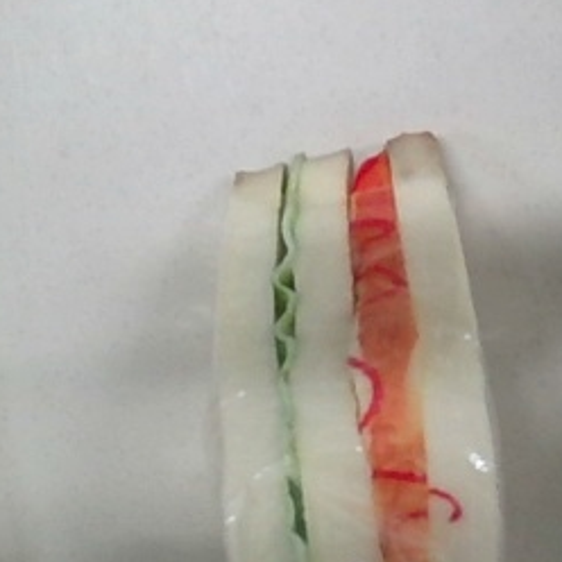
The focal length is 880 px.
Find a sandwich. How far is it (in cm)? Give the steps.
Pixel: (359, 481)
Endpoints: (226, 537), (499, 516)
Size in the image = sqrt((499 - 226)^2 + (537 - 516)^2) = 274 px
Real size: about 4.8 cm
Distance = focal length * real size / size in the image = 880 * 4.8 / 274 = 15.4 cm
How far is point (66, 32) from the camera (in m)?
0.192
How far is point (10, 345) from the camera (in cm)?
21.2
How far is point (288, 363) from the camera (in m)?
0.166
